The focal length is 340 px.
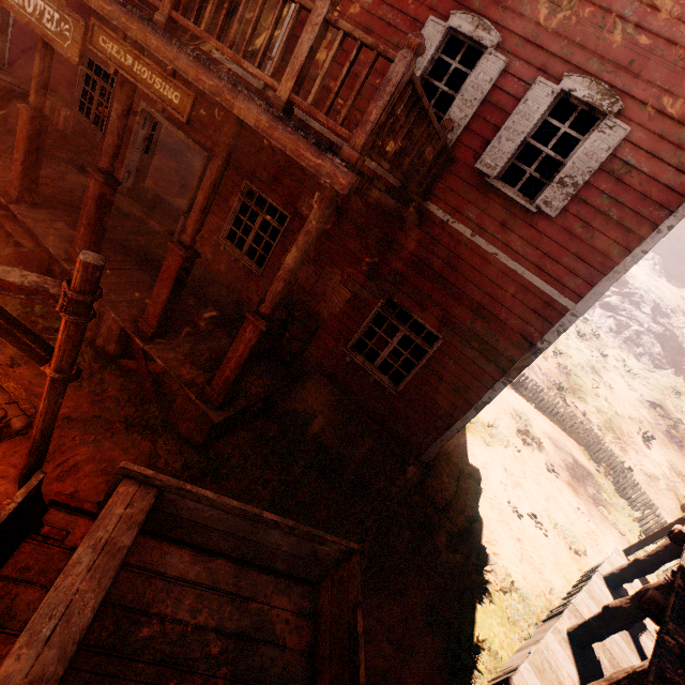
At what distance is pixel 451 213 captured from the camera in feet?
19.3

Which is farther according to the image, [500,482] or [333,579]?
[500,482]

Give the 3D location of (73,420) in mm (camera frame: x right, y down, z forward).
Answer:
(-3874, 1117, 4930)

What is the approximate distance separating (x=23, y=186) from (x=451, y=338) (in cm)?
840

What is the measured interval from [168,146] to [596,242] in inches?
672

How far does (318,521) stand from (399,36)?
827cm

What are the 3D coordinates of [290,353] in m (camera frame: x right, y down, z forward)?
(-1.06, 0.23, 7.02)

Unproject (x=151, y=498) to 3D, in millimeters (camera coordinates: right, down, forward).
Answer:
(-1811, 1476, 3246)

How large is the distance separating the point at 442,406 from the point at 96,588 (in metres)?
5.57

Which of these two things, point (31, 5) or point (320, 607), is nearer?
point (320, 607)

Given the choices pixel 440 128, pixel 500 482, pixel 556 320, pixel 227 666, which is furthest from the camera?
pixel 500 482

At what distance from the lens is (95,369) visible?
5602 mm

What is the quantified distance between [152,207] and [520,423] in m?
16.4

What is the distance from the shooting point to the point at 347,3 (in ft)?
19.5

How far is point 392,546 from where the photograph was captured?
20.6 ft

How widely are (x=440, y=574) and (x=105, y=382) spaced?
272 inches

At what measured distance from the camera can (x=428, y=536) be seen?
7.04 meters

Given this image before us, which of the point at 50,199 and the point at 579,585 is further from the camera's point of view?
the point at 579,585

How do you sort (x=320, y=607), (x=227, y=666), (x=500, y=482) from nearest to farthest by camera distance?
(x=227, y=666), (x=320, y=607), (x=500, y=482)

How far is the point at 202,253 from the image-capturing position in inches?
330

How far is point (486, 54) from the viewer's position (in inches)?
204

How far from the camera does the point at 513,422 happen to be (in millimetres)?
15180

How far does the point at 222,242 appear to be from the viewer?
795 cm
